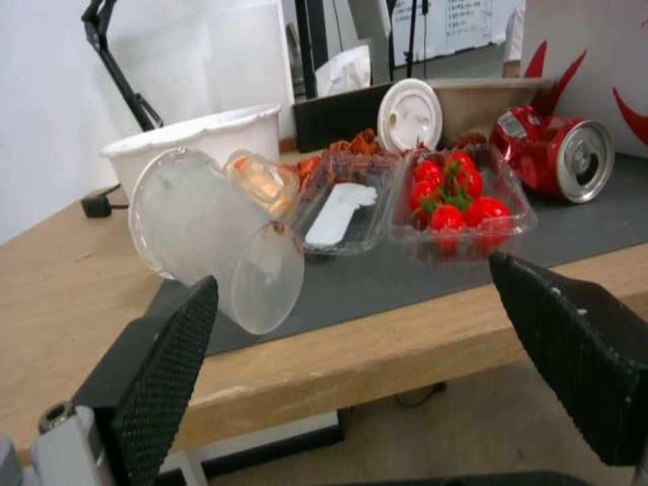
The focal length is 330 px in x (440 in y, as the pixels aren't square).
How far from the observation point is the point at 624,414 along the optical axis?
66 mm

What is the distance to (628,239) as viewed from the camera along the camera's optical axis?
22.9 centimetres

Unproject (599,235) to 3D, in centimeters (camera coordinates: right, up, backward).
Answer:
(20.0, 0.8, -24.0)

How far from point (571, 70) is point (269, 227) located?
15.97 inches

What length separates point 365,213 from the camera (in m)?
0.316

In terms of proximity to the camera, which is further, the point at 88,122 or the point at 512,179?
the point at 88,122

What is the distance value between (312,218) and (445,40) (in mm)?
2599

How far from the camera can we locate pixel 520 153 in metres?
0.334

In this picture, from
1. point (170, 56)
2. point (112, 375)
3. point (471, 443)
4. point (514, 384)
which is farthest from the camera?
point (514, 384)

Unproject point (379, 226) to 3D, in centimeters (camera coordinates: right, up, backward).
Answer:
(4.2, 1.4, -26.5)

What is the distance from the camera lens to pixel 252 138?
14.58 inches

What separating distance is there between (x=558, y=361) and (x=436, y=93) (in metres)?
0.419

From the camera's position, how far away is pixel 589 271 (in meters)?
0.211

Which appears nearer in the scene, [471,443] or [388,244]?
[388,244]

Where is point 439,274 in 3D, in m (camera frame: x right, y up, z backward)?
(0.082, -0.013, -0.238)

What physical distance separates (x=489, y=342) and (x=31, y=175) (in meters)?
0.943

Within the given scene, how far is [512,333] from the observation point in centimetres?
18.8

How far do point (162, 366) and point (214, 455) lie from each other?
109.3cm

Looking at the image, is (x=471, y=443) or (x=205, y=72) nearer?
(x=205, y=72)

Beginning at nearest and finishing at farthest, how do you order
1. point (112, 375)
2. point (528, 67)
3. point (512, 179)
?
point (112, 375)
point (512, 179)
point (528, 67)

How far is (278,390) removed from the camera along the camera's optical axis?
0.601 feet

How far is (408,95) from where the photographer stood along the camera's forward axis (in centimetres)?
44.8

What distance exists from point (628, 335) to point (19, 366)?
0.348m
